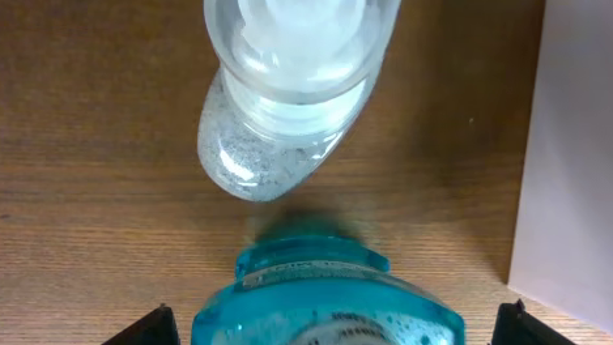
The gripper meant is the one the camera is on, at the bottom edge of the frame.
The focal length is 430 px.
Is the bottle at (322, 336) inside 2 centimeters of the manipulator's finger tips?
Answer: yes
